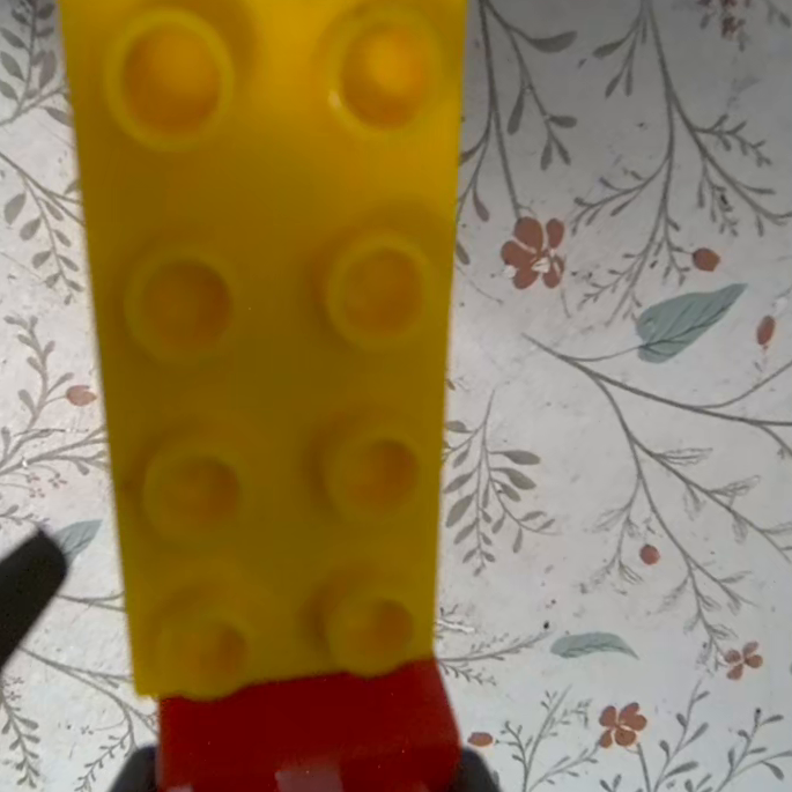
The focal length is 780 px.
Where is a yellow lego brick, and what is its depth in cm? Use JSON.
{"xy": [266, 87], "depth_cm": 6.4}
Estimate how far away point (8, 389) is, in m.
0.186
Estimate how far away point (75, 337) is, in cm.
18.5
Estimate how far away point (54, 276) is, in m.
0.179
